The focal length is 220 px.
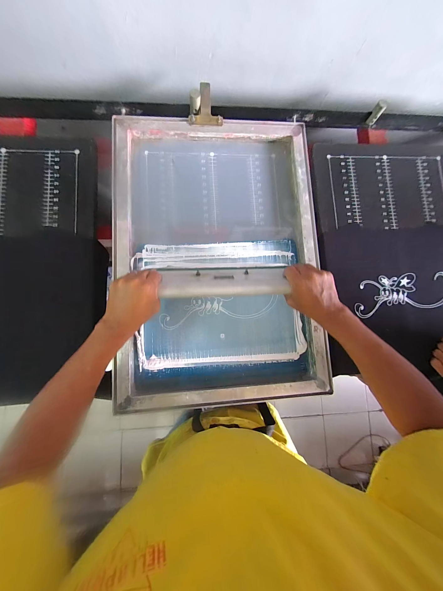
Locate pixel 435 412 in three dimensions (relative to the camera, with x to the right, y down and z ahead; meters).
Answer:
(0.318, 0.174, 0.322)

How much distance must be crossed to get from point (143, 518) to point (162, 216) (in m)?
0.510

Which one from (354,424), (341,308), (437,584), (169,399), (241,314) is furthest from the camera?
(354,424)

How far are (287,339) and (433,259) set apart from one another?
431mm

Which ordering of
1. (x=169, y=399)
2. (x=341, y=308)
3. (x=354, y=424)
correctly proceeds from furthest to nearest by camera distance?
(x=354, y=424) → (x=169, y=399) → (x=341, y=308)

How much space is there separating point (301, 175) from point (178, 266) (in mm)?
373

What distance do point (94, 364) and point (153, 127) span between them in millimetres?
533

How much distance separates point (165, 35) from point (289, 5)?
10.14 inches

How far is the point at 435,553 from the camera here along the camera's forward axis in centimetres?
17.5

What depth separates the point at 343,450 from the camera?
1235 mm

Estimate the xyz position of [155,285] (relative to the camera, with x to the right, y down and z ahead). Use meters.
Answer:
(-0.113, -0.016, 0.373)

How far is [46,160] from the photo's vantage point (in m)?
0.497

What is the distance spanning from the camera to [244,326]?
502 mm

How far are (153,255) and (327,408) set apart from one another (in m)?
1.326

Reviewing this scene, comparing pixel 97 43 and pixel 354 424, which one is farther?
pixel 354 424

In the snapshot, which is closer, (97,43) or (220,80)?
(97,43)

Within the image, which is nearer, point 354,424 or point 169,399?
point 169,399

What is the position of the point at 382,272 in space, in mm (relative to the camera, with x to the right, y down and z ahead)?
(405, -59, 545)

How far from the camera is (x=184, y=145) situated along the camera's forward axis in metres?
0.530

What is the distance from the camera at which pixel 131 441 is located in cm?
119.9

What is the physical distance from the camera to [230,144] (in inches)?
21.47

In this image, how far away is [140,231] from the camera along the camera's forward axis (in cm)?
50.4

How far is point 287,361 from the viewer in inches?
19.71
